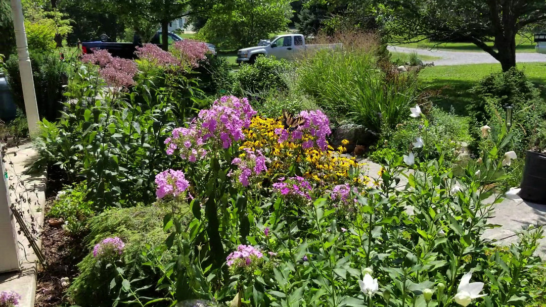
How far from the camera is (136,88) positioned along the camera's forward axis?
4453mm

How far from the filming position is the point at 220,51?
104ft

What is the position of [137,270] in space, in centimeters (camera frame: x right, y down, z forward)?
(-73, 63, 239)

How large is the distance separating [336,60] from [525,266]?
21.5ft

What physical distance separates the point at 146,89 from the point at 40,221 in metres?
1.42

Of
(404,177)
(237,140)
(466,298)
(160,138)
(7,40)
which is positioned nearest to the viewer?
(466,298)

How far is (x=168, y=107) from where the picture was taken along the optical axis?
3734 millimetres

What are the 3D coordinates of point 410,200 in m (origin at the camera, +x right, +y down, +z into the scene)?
(0.70, 0.24, 2.27)

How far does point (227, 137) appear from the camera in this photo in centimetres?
203

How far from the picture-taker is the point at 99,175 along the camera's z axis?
331 centimetres

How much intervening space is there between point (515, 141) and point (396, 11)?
7.59 meters

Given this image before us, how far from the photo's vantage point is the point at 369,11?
12453 mm

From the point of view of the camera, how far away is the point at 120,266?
7.95ft

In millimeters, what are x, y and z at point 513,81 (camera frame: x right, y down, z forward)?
(3517, -1052, 6488)

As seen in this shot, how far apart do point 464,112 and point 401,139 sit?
4310 millimetres

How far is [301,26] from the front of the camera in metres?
28.0

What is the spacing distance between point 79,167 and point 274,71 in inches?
206

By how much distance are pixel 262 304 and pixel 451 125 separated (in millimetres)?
5292

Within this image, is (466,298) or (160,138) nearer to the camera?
(466,298)

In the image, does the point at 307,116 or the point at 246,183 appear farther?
the point at 307,116

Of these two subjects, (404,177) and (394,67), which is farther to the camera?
(394,67)

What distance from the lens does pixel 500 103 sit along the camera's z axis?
6.31 m

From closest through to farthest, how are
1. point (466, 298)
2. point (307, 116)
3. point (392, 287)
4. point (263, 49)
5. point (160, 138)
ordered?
point (466, 298)
point (392, 287)
point (307, 116)
point (160, 138)
point (263, 49)
